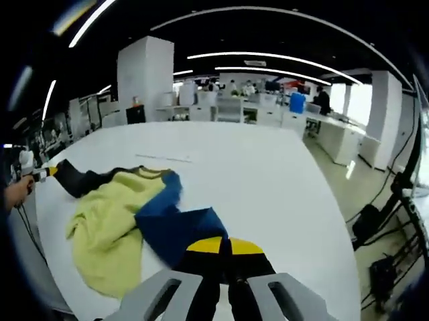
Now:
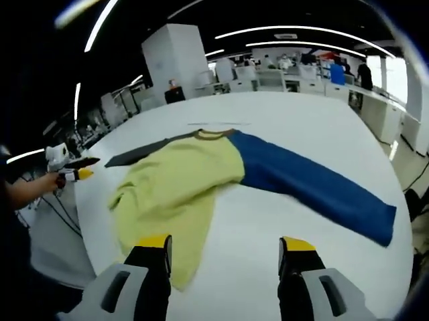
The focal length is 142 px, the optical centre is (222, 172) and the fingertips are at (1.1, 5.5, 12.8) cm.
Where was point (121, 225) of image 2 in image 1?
[77, 255]
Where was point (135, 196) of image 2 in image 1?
[86, 229]
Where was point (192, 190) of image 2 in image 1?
[128, 226]
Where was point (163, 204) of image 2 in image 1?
[106, 237]
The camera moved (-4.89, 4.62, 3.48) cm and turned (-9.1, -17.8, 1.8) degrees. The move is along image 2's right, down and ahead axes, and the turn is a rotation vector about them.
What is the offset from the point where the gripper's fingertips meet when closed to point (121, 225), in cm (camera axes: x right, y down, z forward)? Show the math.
Same point in image 1: (77, 255)
Lens distortion: too large to triangulate
Depth ≈ 19.9 cm
Right of the camera ≈ -18.4 cm
Down from the camera ≈ 9.7 cm
Offset = (right, down, depth) − fingertips = (-18.4, 9.7, 19.9) − (1.1, 5.5, 12.8) = (-19.5, 4.2, 7.1) cm
Between the fingers? no
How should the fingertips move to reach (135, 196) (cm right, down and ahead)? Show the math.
Same point in image 1: (86, 229)
Lens distortion: too large to triangulate
Depth ≈ 25.6 cm
Right of the camera ≈ -18.2 cm
Down from the camera ≈ 5.2 cm
Offset = (right, down, depth) − fingertips = (-18.2, 5.2, 25.6) − (1.1, 5.5, 12.8) = (-19.3, -0.3, 12.8) cm
Between the fingers? no
